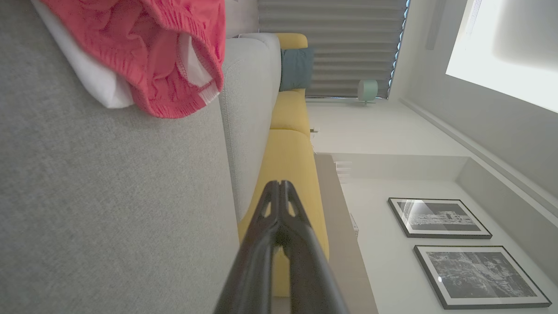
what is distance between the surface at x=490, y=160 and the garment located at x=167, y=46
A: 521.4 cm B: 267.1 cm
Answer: B
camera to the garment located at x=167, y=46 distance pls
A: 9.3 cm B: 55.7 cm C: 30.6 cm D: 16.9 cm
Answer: D
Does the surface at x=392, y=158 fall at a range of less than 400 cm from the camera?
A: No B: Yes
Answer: B
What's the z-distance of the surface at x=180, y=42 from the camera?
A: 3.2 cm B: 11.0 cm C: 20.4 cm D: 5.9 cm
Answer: C
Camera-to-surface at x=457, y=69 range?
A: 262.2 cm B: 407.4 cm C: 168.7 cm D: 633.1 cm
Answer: A
